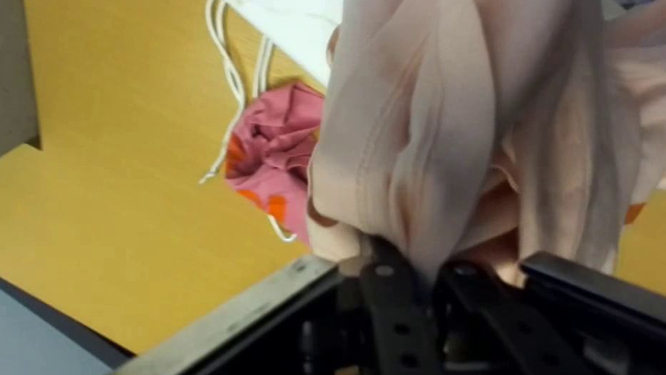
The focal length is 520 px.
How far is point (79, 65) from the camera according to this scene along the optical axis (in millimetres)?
694

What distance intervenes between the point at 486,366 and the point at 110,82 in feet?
2.288

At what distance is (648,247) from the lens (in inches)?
21.43

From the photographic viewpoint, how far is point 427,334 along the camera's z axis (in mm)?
97

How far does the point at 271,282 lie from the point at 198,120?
0.582 metres

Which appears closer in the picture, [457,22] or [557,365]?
[557,365]

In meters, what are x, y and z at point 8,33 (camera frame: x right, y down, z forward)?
(-0.426, -0.202, 0.669)

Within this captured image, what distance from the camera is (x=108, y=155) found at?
0.773m

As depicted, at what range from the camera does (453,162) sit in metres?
0.139

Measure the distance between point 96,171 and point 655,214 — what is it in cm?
74.2

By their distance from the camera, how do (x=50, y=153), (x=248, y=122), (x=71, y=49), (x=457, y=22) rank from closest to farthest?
(x=457, y=22)
(x=248, y=122)
(x=71, y=49)
(x=50, y=153)

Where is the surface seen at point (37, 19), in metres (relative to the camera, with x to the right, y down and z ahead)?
(-0.391, -0.222, 0.676)

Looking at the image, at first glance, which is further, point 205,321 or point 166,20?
point 166,20

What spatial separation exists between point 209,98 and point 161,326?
544 millimetres

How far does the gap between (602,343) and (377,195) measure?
2.53 inches

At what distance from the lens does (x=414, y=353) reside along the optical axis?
0.091m

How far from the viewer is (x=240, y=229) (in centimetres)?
75.2

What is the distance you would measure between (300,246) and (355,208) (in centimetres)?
58.2

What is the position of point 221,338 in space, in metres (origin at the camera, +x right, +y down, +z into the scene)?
(-0.021, 0.029, 0.099)

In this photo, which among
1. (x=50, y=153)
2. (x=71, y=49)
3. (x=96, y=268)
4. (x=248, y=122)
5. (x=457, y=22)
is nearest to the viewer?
(x=457, y=22)

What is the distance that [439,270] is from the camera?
13.4 cm

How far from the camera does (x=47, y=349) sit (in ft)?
6.313

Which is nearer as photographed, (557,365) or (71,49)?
(557,365)
